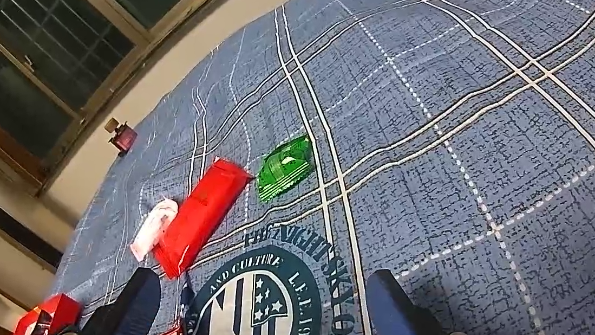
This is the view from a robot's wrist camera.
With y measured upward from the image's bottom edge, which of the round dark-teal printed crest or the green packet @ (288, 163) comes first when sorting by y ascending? The round dark-teal printed crest.
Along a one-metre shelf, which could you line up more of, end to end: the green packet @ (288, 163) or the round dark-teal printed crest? The green packet.
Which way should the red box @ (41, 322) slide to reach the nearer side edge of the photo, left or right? Left.
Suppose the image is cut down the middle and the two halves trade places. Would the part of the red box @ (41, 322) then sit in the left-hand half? No.
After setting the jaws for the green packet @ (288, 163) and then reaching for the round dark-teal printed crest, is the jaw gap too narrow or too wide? Too narrow.
